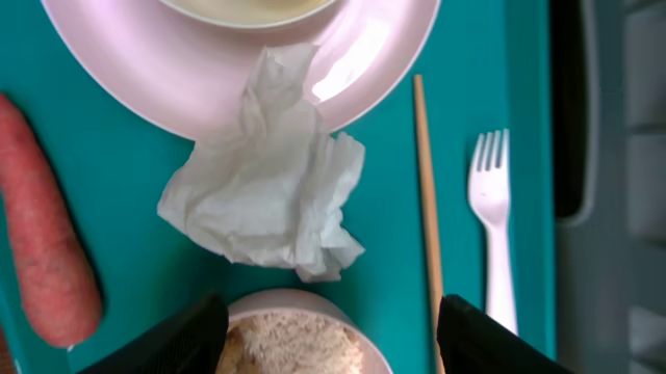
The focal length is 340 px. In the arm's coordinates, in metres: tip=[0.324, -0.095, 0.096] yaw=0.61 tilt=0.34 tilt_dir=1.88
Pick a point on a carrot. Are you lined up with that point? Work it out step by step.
Carrot: pixel (60, 301)
Spot straight below the gripper: (318, 246)
Gap right in the image ≈ -0.123 m
Gap up in the image ≈ -0.031 m
Image right, in the arm's axes = (cos(yaw), sin(yaw)) = (cos(0.61), sin(0.61)) = (0.820, 0.573)
Image up, in the arm's axes = (-sin(yaw), cos(yaw)) = (-0.573, 0.820)
Move = gap right × image right + gap up × image up = -0.123 × (0.820, 0.573) + (-0.031) × (-0.573, 0.820) = (-0.083, -0.096) m
Target = tip + move = (0.324, -0.095) + (-0.083, -0.096) = (0.241, -0.191) m
Length of the move = √((-0.083)² + (-0.096)²) = 0.127 m
Lined up (within 0.02 m)? 0.127 ≥ 0.02, so no
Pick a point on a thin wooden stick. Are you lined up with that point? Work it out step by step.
Thin wooden stick: pixel (429, 202)
Spot straight below the gripper: (318, 246)
Gap right in the image ≈ 0.066 m
Gap up in the image ≈ 0.014 m
Image right, in the arm's axes = (cos(yaw), sin(yaw)) = (cos(0.61), sin(0.61)) = (0.820, 0.573)
Image up, in the arm's axes = (-sin(yaw), cos(yaw)) = (-0.573, 0.820)
Move = gap right × image right + gap up × image up = 0.066 × (0.820, 0.573) + 0.014 × (-0.573, 0.820) = (0.046, 0.049) m
Target = tip + move = (0.324, -0.095) + (0.046, 0.049) = (0.370, -0.046) m
Length of the move = √(0.046² + 0.049²) = 0.067 m
Lined up (within 0.02 m)? 0.067 ≥ 0.02, so no
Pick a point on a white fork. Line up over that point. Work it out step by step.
White fork: pixel (489, 191)
Spot straight below the gripper: (318, 246)
Gap right in the image ≈ 0.103 m
Gap up in the image ≈ 0.020 m
Image right, in the arm's axes = (cos(yaw), sin(yaw)) = (cos(0.61), sin(0.61)) = (0.820, 0.573)
Image up, in the arm's axes = (-sin(yaw), cos(yaw)) = (-0.573, 0.820)
Move = gap right × image right + gap up × image up = 0.103 × (0.820, 0.573) + 0.020 × (-0.573, 0.820) = (0.073, 0.075) m
Target = tip + move = (0.324, -0.095) + (0.073, 0.075) = (0.397, -0.020) m
Length of the move = √(0.073² + 0.075²) = 0.105 m
Lined up before the move (within 0.02 m)? 0.105 ≥ 0.02, so no
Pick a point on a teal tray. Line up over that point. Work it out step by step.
Teal tray: pixel (117, 157)
Spot straight below the gripper: (318, 246)
Gap right in the image ≈ -0.105 m
Gap up in the image ≈ 0.038 m
Image right, in the arm's axes = (cos(yaw), sin(yaw)) = (cos(0.61), sin(0.61)) = (0.820, 0.573)
Image up, in the arm's axes = (-sin(yaw), cos(yaw)) = (-0.573, 0.820)
Move = gap right × image right + gap up × image up = -0.105 × (0.820, 0.573) + 0.038 × (-0.573, 0.820) = (-0.108, -0.029) m
Target = tip + move = (0.324, -0.095) + (-0.108, -0.029) = (0.216, -0.124) m
Length of the move = √((-0.108)² + (-0.029)²) = 0.112 m
Lined up before the move (within 0.02 m)? 0.112 ≥ 0.02, so no
